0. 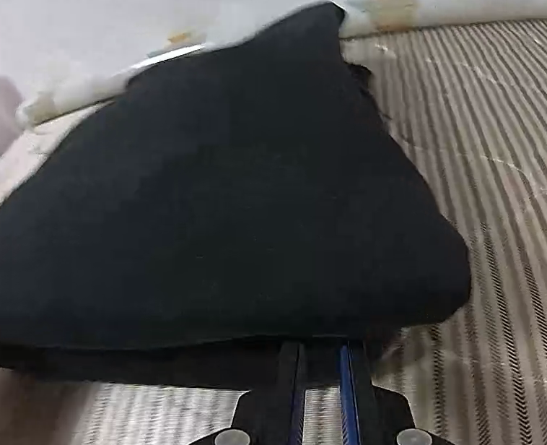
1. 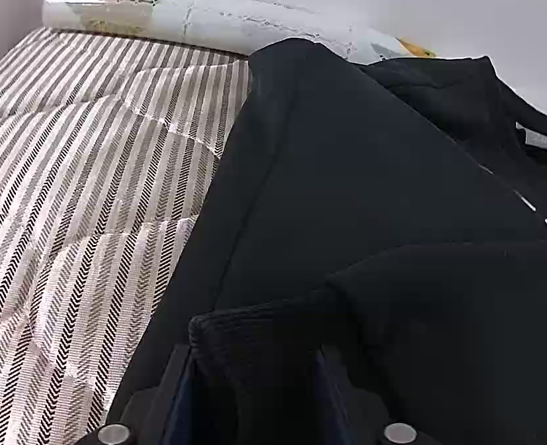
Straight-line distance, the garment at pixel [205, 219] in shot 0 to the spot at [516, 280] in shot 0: 13.9 centimeters.
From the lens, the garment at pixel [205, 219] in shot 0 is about 15.0 centimeters away.
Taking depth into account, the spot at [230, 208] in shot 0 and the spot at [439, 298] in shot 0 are 7.4 centimeters apart.
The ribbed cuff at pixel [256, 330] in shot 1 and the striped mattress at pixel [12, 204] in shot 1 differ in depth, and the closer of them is the ribbed cuff.
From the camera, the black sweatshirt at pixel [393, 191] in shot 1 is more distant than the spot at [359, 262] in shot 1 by 3.6 centimeters.
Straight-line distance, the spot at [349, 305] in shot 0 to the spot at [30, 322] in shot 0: 12.9 centimeters.
